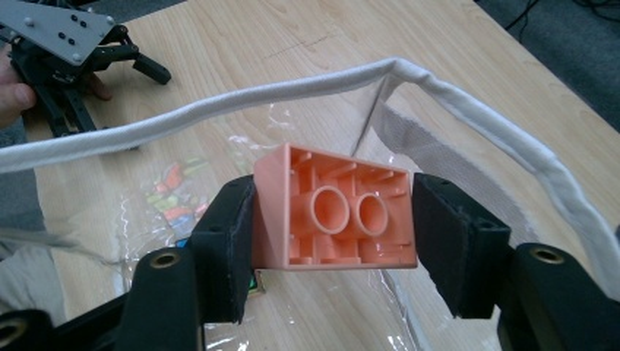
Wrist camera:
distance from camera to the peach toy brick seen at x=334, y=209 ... 0.094 m
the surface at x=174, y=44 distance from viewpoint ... 0.416 m
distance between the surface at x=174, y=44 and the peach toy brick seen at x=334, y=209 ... 0.414 m
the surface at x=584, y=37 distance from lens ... 1.301 m
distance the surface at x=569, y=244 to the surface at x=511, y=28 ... 1.356 m
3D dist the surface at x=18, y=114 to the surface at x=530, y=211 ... 0.503 m
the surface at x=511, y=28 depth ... 1.321 m
